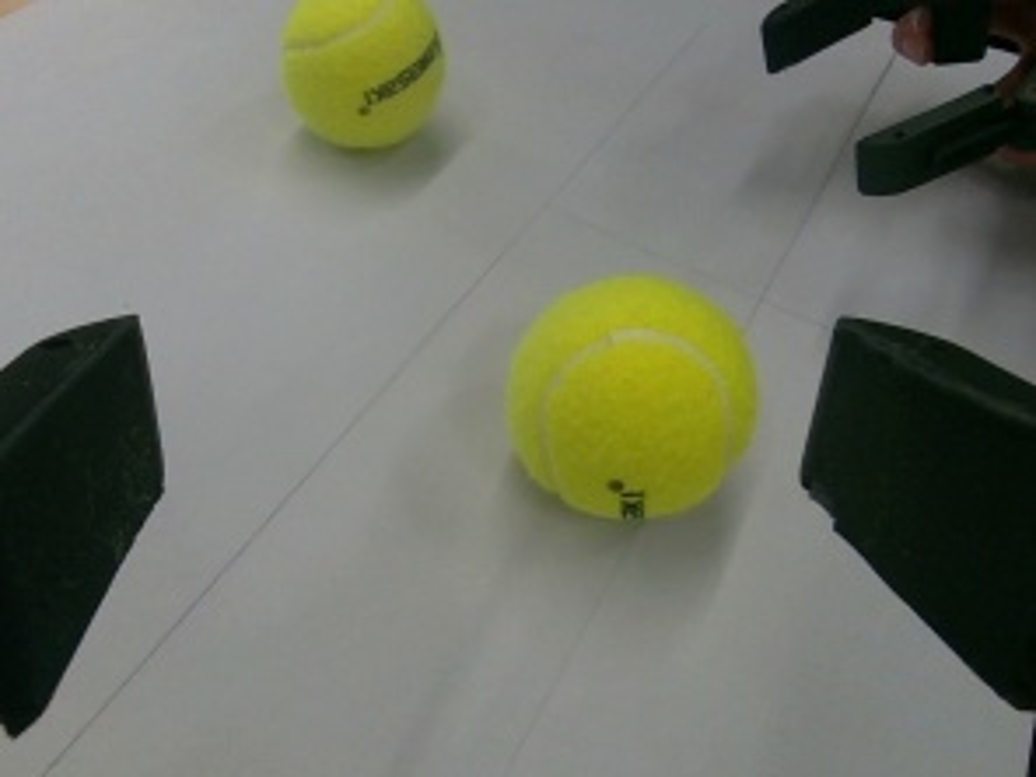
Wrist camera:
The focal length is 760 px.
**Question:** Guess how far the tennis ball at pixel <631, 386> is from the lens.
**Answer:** approx. 18.1 cm

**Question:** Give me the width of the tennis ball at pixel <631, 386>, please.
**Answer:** approx. 6.2 cm

